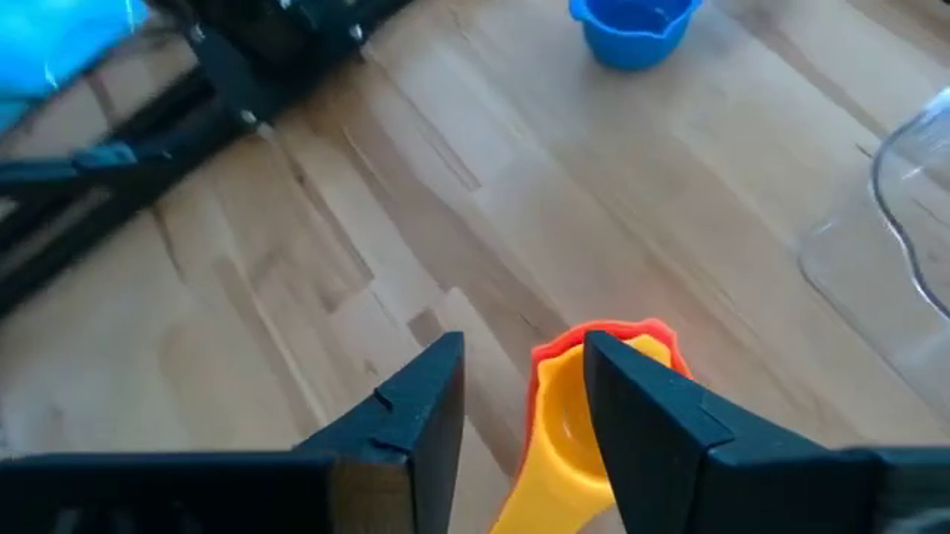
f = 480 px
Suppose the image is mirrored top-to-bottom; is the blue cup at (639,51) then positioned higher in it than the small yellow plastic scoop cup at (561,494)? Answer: No.
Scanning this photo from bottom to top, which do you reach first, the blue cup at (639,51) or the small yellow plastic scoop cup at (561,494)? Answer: The small yellow plastic scoop cup.
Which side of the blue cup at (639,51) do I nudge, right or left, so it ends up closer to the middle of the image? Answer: Right.
